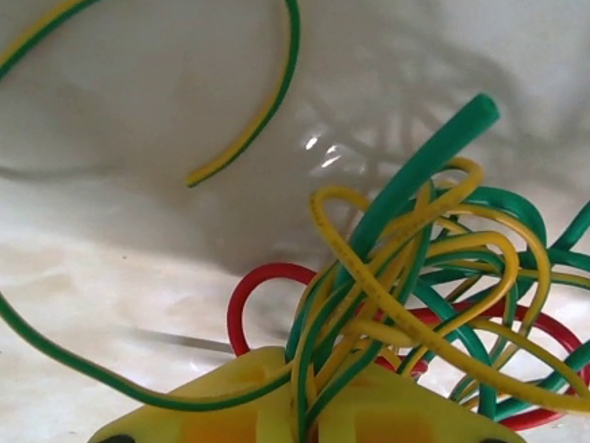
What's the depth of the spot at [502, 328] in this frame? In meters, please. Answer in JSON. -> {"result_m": 0.106}
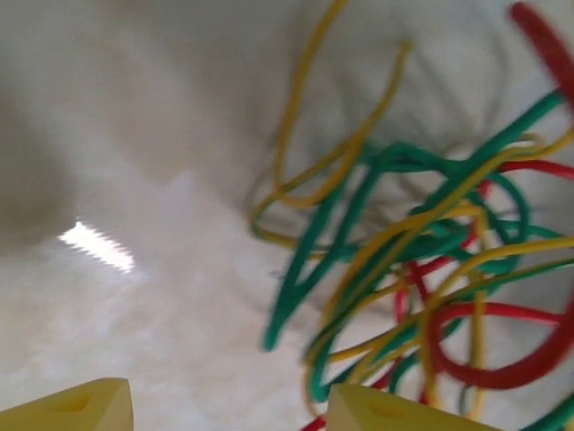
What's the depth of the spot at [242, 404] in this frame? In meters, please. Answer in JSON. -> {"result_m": 0.164}
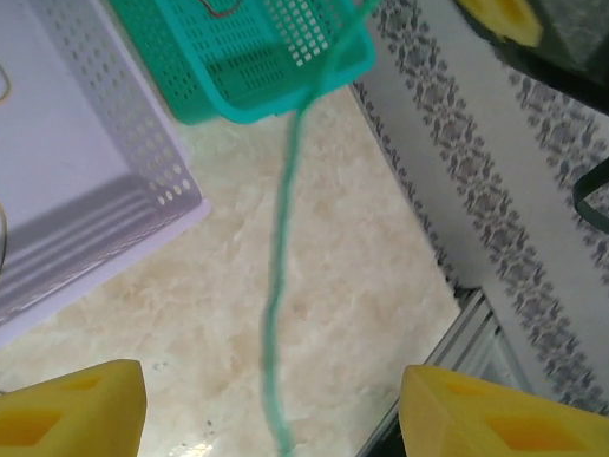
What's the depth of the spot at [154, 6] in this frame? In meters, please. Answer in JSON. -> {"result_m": 0.371}
